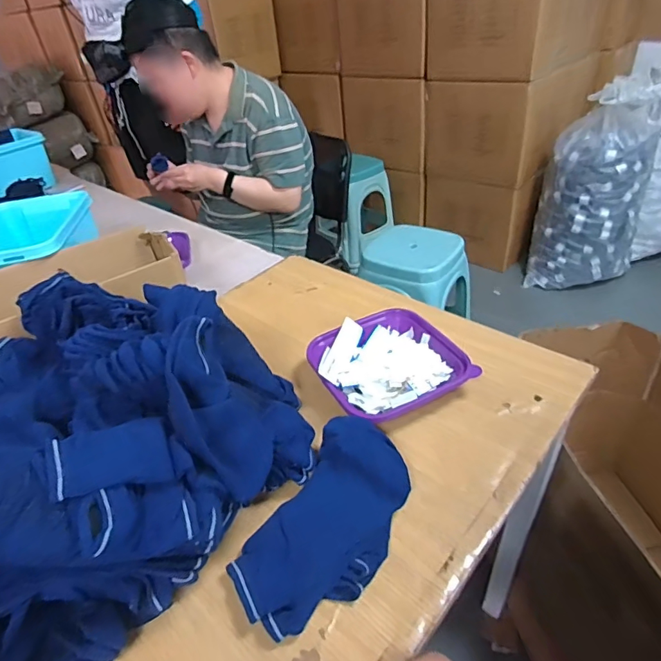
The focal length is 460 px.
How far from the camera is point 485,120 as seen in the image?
1.829 metres

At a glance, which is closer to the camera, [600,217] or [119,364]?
[119,364]

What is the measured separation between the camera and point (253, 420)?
466 millimetres

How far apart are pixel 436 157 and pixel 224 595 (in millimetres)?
2054

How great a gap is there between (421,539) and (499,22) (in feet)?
5.951

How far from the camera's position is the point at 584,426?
4.428 feet

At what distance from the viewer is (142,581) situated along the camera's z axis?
1.268 feet

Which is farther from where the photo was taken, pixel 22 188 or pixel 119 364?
pixel 22 188

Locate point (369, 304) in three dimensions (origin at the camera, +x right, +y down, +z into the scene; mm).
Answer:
(68, -45, 796)

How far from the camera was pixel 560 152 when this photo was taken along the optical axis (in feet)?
5.869

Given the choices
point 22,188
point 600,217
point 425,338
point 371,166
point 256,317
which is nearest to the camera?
point 425,338

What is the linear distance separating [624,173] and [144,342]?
1815 millimetres

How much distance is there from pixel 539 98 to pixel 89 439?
6.518ft

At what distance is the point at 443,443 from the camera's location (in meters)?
0.551

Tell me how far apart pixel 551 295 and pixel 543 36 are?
40.90 inches

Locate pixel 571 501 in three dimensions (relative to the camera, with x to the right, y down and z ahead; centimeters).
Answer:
(39.7, 28.2, 75.5)

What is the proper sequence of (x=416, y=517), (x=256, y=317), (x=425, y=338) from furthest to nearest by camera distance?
1. (x=256, y=317)
2. (x=425, y=338)
3. (x=416, y=517)

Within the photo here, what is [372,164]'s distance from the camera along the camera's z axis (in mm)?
2152

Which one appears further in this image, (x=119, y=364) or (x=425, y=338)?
(x=425, y=338)

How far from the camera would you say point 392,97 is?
2073 mm

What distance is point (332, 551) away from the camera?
17.04 inches

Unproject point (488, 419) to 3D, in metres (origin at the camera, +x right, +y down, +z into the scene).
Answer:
(0.197, 0.111, 0.571)

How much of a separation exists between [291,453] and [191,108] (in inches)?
46.39
